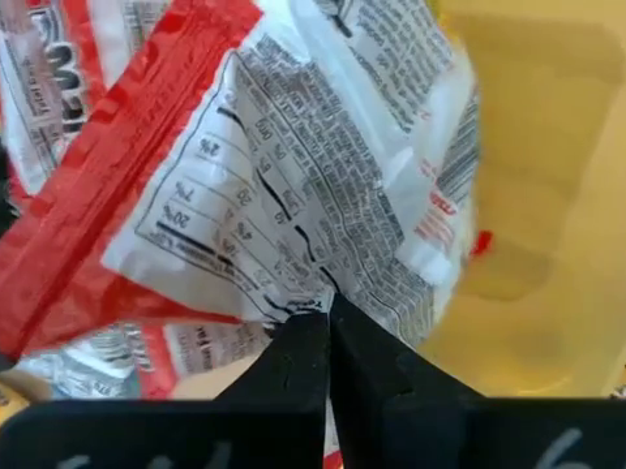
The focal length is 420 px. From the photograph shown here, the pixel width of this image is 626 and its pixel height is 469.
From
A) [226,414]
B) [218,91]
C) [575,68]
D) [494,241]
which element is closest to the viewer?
[226,414]

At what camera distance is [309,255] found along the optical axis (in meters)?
0.094

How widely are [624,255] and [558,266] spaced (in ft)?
0.067

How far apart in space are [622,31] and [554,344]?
116 millimetres

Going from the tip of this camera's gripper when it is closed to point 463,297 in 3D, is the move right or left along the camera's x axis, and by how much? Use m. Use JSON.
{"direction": "right", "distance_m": 0.060}

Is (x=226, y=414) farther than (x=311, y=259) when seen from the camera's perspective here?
No

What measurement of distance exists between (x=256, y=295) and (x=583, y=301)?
0.140 m

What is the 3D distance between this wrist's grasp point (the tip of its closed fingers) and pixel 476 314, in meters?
0.102

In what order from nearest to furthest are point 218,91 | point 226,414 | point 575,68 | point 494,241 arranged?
point 226,414
point 218,91
point 575,68
point 494,241

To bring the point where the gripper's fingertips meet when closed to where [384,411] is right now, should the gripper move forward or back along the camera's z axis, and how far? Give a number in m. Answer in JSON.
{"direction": "back", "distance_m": 0.050}

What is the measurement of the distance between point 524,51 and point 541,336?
11.1 centimetres

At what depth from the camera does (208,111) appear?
7.6cm

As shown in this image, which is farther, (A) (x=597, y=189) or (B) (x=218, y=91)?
(A) (x=597, y=189)

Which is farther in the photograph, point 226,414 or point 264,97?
point 264,97

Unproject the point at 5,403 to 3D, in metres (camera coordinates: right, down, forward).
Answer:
(-0.253, 0.139, 0.330)

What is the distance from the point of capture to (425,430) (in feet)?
0.156

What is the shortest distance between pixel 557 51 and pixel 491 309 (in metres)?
0.100

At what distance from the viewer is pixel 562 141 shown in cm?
15.3

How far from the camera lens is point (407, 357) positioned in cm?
7.2

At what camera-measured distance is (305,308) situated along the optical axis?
0.314 feet

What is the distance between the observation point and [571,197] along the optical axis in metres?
0.158

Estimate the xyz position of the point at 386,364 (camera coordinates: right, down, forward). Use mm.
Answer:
(12, 21, 69)

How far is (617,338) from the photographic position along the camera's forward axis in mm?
168

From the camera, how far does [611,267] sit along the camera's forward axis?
6.35 inches

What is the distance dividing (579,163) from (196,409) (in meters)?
0.163

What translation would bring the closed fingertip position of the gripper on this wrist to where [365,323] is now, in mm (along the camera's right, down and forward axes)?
(7, -1, -23)

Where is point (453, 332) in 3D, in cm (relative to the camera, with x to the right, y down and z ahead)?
(6.2, 4.4, 19.2)
